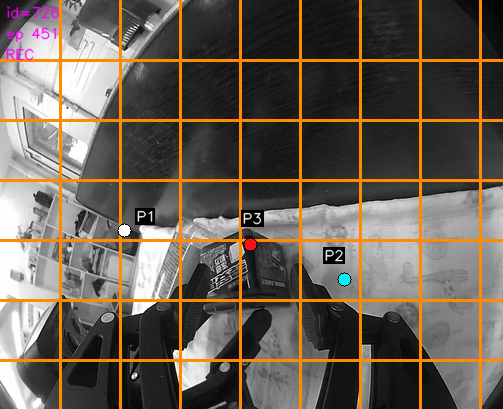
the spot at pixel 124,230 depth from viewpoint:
171.6 cm
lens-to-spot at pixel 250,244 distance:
12.4 cm
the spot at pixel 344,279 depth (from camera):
12.7 cm
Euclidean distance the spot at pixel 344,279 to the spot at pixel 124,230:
211.3 cm
